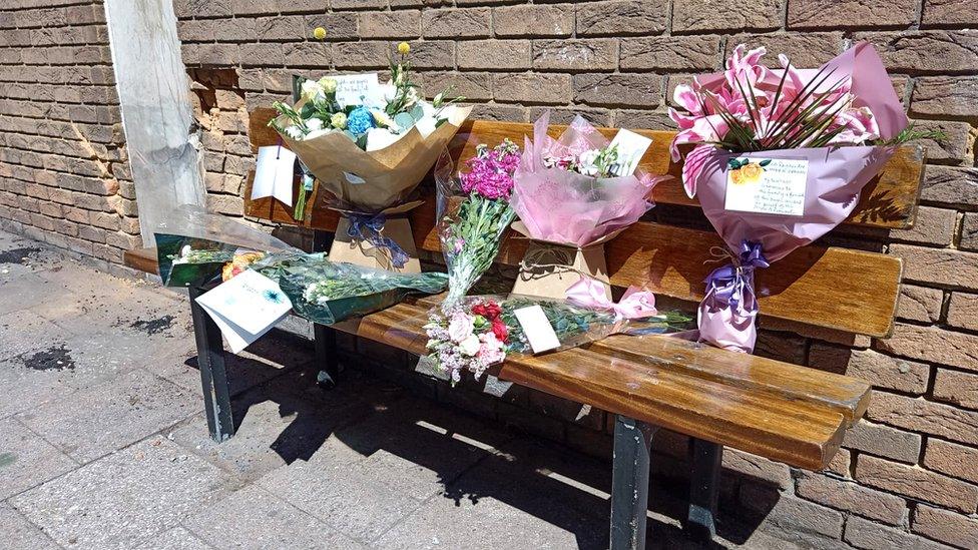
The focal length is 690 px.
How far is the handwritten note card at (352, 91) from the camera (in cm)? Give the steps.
Edge pixels: (331, 78), (378, 78)
Real size ~ 17.3 cm
Size in pixels = 378 - 331 = 47 px
Distance from the camera = focal length * real size / size in pixels = 690 * 17.3 / 47 = 254.0 cm
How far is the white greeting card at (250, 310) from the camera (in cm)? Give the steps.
Edge pixels: (216, 325), (277, 283)
Real size ~ 25.0 cm
Size in pixels = sqrt((277 - 216)**2 + (325 - 283)**2) = 74 px
Distance from the camera = focal length * real size / size in pixels = 690 * 25.0 / 74 = 233.1 cm
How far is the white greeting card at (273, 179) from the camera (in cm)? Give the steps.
Edge pixels: (281, 145), (281, 202)
Real size ~ 24.7 cm
Size in pixels = 202 - 145 = 57 px
Distance from the camera = focal length * real size / size in pixels = 690 * 24.7 / 57 = 299.0 cm
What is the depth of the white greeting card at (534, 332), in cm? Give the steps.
Edge pixels: (526, 306), (548, 351)
Real size ~ 14.4 cm
Size in pixels = sqrt((548 - 526)**2 + (351 - 306)**2) = 50 px
Distance from the camera = focal length * real size / size in pixels = 690 * 14.4 / 50 = 198.7 cm
